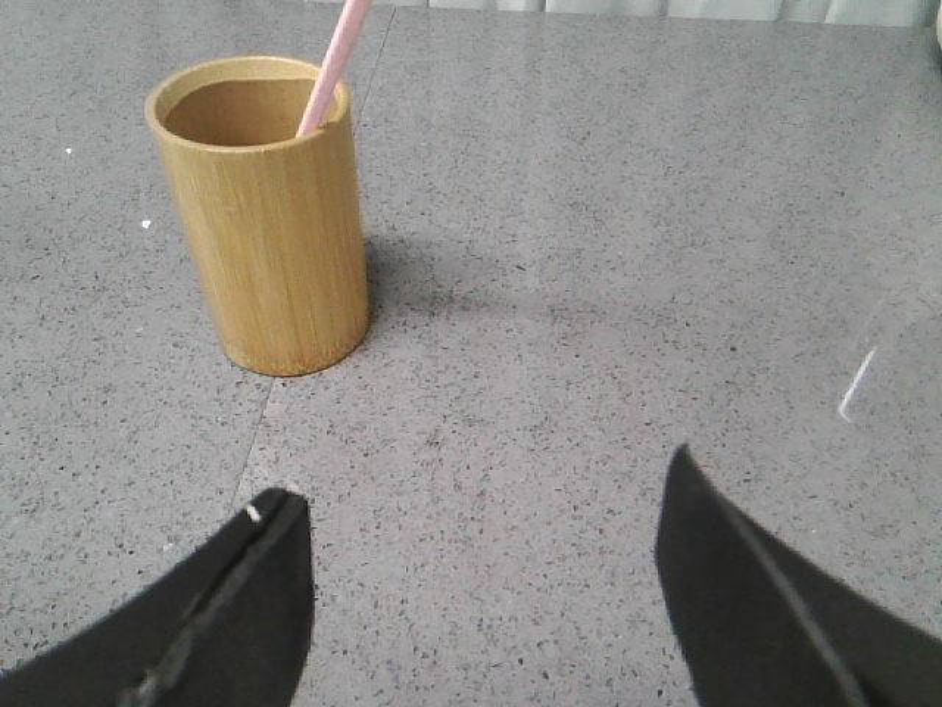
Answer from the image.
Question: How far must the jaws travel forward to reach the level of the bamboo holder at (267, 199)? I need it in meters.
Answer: approximately 0.195 meters

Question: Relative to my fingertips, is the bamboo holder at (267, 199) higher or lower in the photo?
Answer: higher

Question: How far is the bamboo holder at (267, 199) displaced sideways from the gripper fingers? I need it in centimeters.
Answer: 8.5 centimeters to the left

